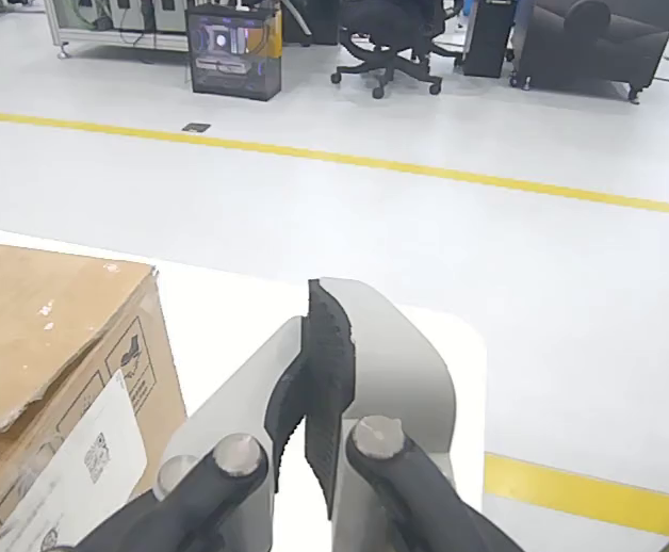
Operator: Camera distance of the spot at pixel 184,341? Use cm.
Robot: 45 centimetres
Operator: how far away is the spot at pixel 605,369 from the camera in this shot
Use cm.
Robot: 134 centimetres
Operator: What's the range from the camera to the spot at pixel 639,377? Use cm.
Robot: 132 centimetres
